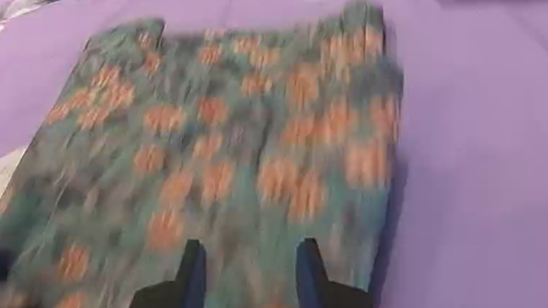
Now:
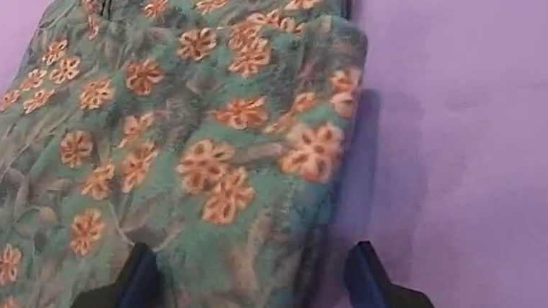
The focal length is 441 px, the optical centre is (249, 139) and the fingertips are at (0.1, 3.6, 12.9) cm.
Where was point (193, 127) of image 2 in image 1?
[260, 148]
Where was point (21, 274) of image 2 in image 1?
[89, 273]
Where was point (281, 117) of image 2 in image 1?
[340, 142]
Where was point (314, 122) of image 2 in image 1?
[368, 147]
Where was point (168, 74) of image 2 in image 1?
[233, 107]
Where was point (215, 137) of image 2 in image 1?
[289, 158]
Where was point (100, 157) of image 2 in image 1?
[172, 170]
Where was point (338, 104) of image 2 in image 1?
[386, 133]
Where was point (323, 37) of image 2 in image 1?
[368, 86]
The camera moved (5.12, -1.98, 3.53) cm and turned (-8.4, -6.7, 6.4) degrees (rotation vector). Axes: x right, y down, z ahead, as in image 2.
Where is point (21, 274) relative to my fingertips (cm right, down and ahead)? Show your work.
Match in image 1: (89, 273)
Lens distortion: too large to triangulate
Depth by eye ≈ 15.7 cm
Right of the camera ≈ -9.4 cm
Down from the camera ≈ 5.6 cm
Offset = (right, down, depth) - fingertips = (-9.4, 5.6, 15.7) - (0.1, 3.6, 12.9) = (-9.5, 2.0, 2.8) cm
If I closed now, would that point be between the fingertips? no
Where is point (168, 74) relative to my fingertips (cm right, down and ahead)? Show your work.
Match in image 1: (233, 107)
Lens distortion: small
With the camera's turn undone = (233, 107) rotated by (8.4, 6.7, -6.4) degrees = (278, 40)
Shift in x = 278 - 168 = 110 px
Pixels from centre = 278 - 249 = 29 px
Depth = (focal length * move right - pixels from centre * move ahead) / shift = (441 * 5.12 - 29 * 3.53) / 110 = (2257.92 - 102.37) / 110 = 2155.55 / 110 = 19.6 cm
Right of the camera = (x - centre x) * depth / focal length = (168 - 249) * 19.6 / 441 = -3.6 cm
Down from the camera = (y - centre y) * depth / focal length = (74 - 139) * 19.6 / 441 = -2.9 cm
Offset = (right, down, depth) - fingertips = (-3.6, -2.9, 19.6) - (0.1, 3.6, 12.9) = (-3.7, -6.5, 6.7) cm
If I closed now, would that point be between the fingertips? no
